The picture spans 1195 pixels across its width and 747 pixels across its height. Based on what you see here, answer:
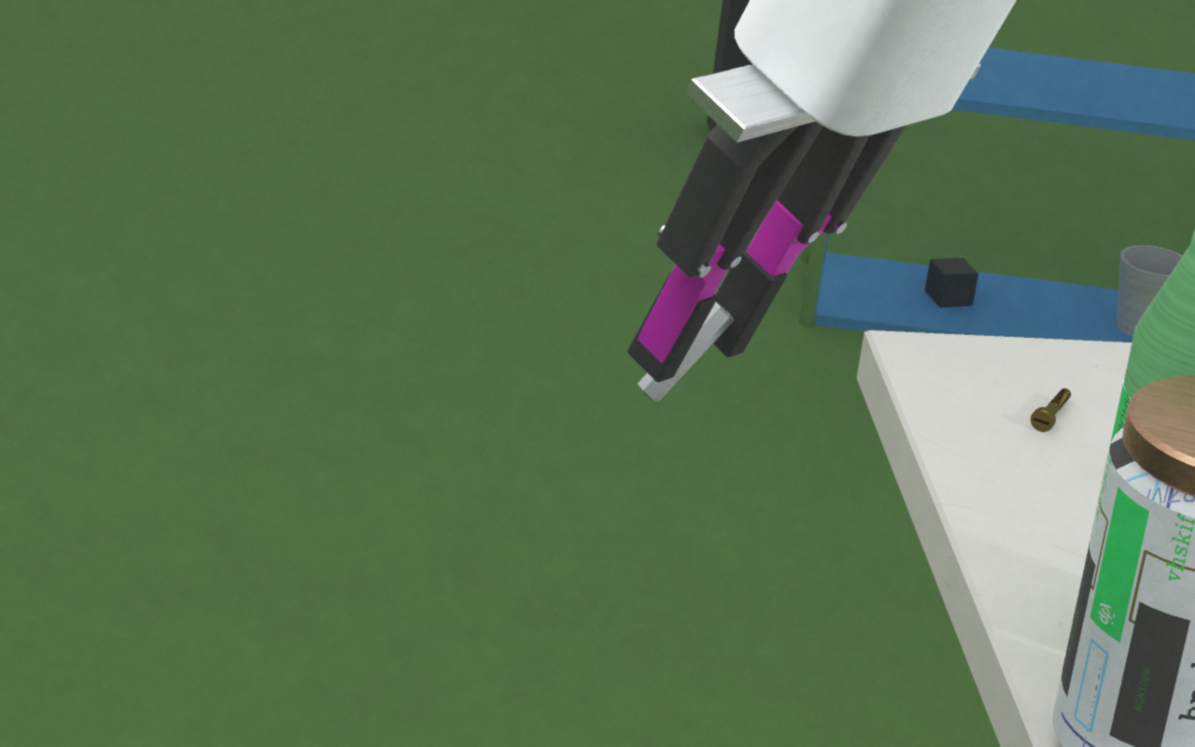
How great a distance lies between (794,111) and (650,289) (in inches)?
86.94

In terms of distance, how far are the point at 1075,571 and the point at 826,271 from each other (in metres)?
1.88

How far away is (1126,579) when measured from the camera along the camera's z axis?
42.13 inches

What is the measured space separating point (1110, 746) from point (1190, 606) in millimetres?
71

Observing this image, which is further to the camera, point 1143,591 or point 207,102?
point 207,102

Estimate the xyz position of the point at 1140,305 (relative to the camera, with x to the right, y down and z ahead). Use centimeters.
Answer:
(56.5, -7.0, 303.5)

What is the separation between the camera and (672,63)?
3652 millimetres

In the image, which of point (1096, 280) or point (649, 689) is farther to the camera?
point (1096, 280)

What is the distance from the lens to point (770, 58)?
859 mm

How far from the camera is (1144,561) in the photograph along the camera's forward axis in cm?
106.1

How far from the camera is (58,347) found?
9.220ft

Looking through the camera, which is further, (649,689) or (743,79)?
(649,689)

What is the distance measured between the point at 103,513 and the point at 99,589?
0.12 meters

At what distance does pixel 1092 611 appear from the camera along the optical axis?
1.09m

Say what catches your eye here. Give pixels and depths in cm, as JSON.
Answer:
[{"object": "bolt", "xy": [1047, 414], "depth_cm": 135.7}]

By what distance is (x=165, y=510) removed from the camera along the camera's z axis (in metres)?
2.56

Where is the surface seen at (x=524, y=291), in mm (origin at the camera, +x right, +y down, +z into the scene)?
(-76, -85, 3028)

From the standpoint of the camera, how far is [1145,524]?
1.06 meters
